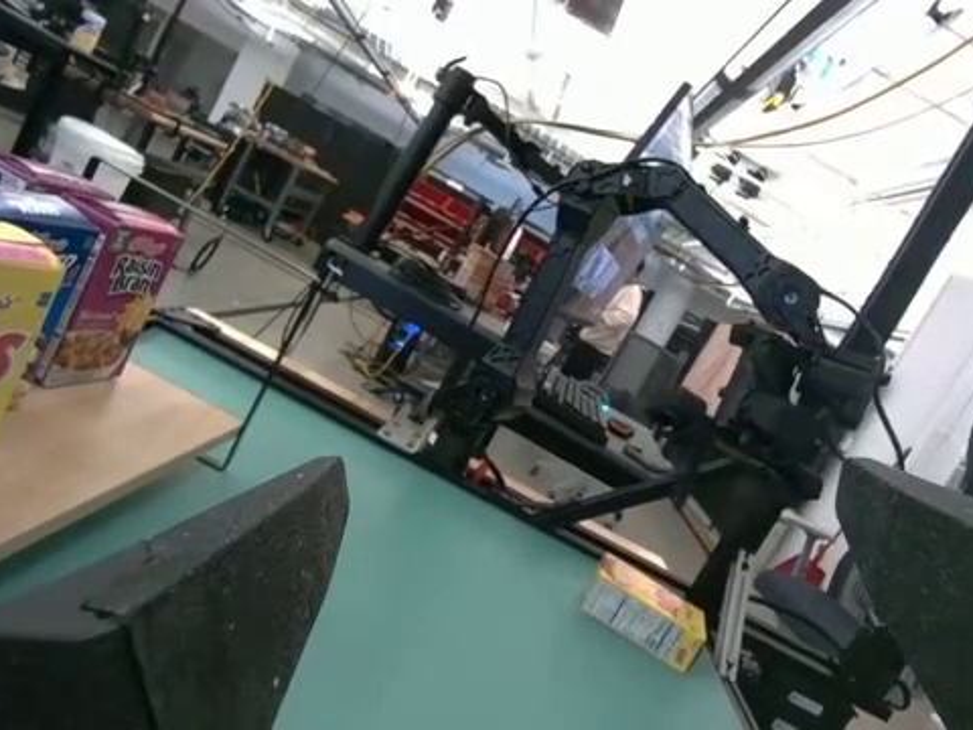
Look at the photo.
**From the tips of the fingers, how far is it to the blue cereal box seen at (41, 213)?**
367 mm

